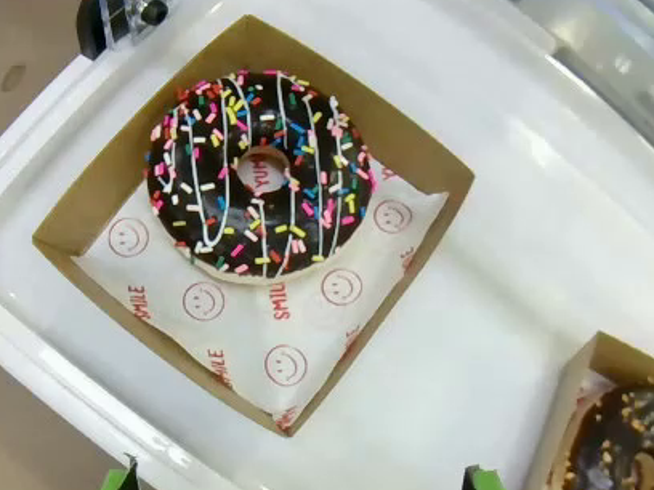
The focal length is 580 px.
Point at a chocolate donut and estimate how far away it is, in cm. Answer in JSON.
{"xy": [244, 236], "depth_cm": 21.6}
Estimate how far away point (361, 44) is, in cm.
28.1
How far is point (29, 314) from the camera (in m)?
0.230
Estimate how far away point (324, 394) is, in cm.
23.6
